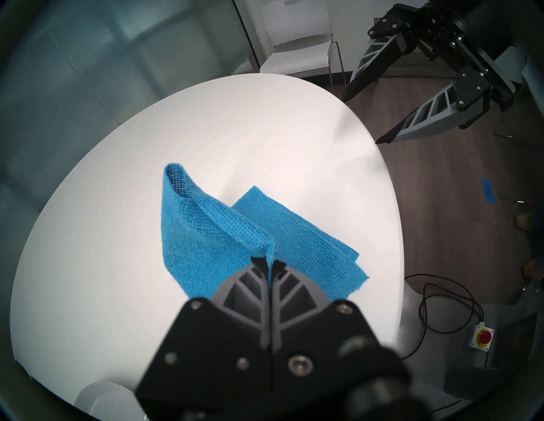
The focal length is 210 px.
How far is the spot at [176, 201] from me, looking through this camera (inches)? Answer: about 5.5 inches
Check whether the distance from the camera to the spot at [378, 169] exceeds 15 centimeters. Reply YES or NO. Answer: YES
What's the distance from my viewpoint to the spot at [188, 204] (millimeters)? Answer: about 138 millimeters
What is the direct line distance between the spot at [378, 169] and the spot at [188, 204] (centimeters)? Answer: about 17.7 centimeters
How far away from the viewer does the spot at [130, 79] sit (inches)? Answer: about 31.3 inches
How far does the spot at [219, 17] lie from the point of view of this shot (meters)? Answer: about 1.198 meters
